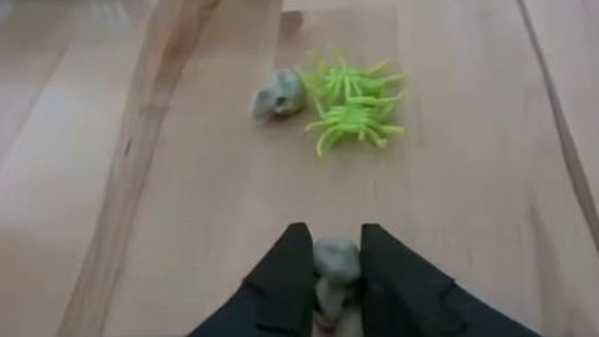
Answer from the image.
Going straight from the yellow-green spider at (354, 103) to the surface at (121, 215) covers 75 millimetres.
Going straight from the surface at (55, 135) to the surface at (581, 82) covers 169 millimetres.
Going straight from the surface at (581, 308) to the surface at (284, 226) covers 70 millimetres.
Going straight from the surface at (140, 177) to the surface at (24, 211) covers 37 millimetres.
